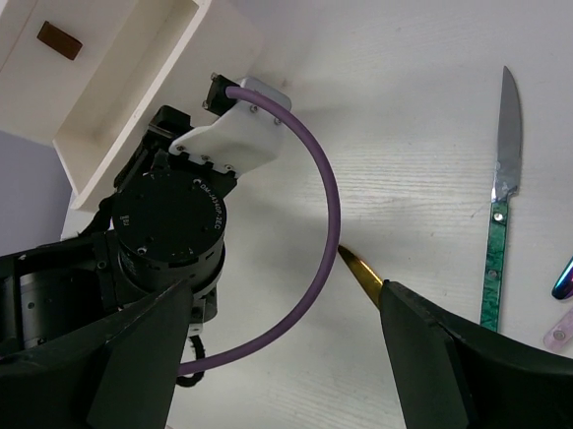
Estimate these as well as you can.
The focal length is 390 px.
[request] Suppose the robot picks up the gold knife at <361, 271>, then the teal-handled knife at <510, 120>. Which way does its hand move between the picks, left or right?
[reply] right
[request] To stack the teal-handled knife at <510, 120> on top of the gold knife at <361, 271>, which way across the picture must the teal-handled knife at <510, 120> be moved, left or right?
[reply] left
